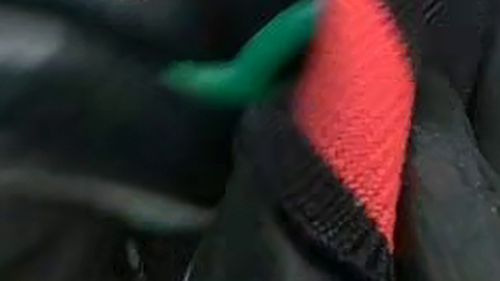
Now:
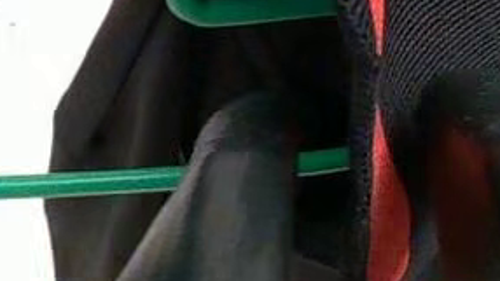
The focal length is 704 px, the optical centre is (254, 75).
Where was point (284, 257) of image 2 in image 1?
on the gripper
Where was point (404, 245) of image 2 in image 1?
on the gripper
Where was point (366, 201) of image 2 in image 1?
on the gripper
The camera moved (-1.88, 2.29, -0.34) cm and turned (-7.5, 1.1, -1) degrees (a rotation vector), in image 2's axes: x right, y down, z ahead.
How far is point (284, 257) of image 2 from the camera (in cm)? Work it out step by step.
Same point in image 1: it moves with the camera, so can't triangulate
Depth ≈ 6.3 cm
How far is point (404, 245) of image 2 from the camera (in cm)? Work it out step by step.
Same point in image 1: it moves with the camera, so can't triangulate
Depth ≈ 9.9 cm
